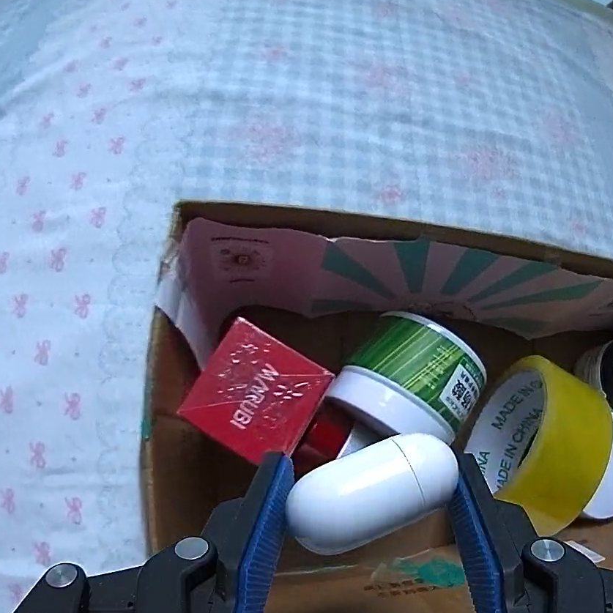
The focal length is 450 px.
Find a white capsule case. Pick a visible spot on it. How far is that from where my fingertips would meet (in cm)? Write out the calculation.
Where the fingertips would meet: pixel (370, 469), depth ≈ 13.1 cm
White capsule case: pixel (380, 489), depth ≈ 9.5 cm
Ahead = object depth − fingertip depth = 9.5 − 13.1 = -3.6 cm
Right of the fingertips ≈ 0.2 cm
Down from the fingertips ≈ -0.5 cm
Total distance = √(ahead² + right² + down²) = √((-3.6)² + 0.2² + (-0.5)²) = 3.6 cm
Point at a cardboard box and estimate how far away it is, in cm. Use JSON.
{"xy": [332, 271], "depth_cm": 20.7}
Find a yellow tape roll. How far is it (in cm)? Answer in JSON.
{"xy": [543, 433], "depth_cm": 18.6}
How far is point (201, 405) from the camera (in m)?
0.14
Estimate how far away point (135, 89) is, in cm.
26.2
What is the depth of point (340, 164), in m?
0.29
